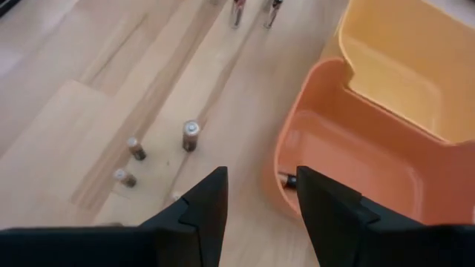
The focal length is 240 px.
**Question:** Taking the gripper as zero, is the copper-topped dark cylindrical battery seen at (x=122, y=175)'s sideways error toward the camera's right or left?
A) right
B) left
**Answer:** B

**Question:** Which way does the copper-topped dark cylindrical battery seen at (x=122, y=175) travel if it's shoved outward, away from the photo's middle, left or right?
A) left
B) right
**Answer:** A

